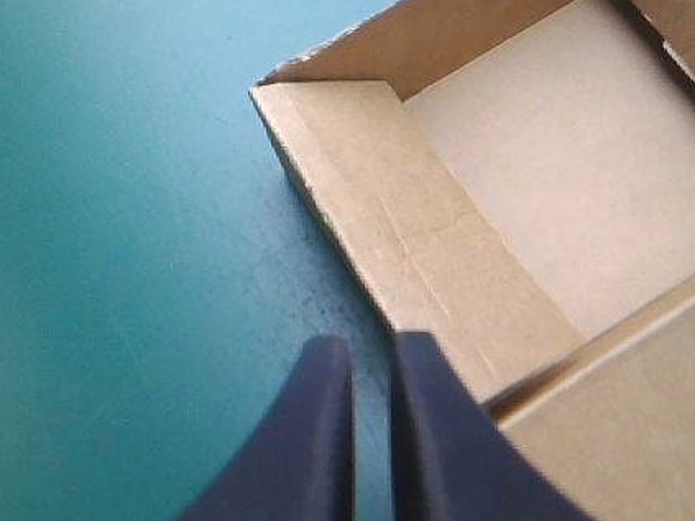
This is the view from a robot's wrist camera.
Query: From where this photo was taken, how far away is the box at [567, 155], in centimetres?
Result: Around 45.8 cm.
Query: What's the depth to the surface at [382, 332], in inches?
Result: Around 17.6 in.
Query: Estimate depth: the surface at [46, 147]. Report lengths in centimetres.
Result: Around 49.4 cm.
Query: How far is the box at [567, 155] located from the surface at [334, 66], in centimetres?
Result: Around 15.3 cm.
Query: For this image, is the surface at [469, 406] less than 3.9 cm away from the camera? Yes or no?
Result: No.
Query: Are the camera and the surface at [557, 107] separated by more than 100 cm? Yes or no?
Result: No.
